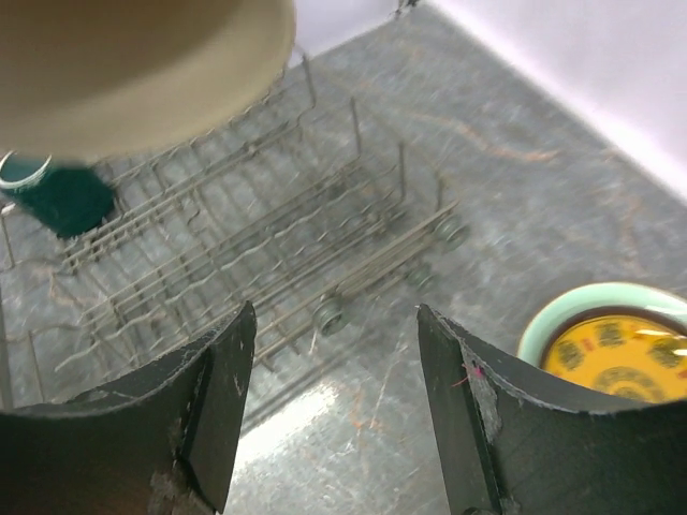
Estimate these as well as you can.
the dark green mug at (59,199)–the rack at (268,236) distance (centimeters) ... 23.9
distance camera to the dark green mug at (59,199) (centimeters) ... 46.9
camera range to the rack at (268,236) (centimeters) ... 48.1
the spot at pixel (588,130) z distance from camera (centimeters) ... 49.3
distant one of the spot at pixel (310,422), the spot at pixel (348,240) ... spot at pixel (348,240)
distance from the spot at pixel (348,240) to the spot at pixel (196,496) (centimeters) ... 38.3
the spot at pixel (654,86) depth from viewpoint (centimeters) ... 43.1
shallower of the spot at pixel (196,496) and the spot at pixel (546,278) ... spot at pixel (196,496)
